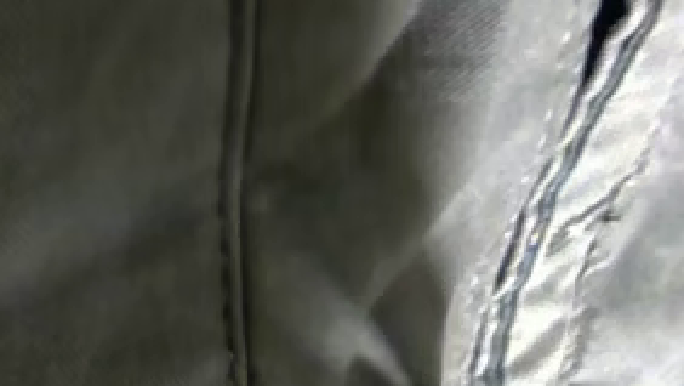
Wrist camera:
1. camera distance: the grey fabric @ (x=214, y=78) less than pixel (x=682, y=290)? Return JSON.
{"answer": true}
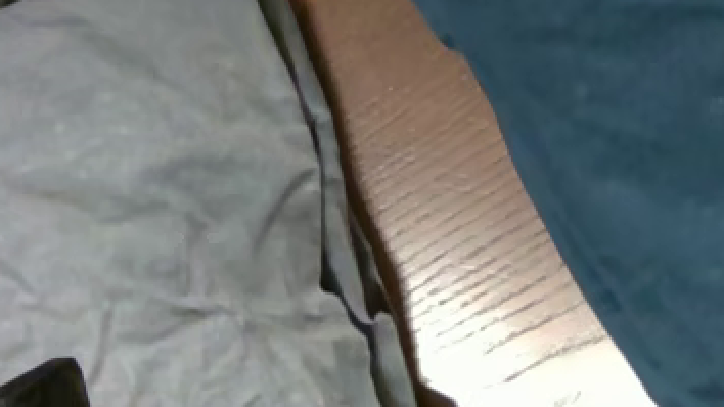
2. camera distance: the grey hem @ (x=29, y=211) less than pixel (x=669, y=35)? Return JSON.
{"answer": false}
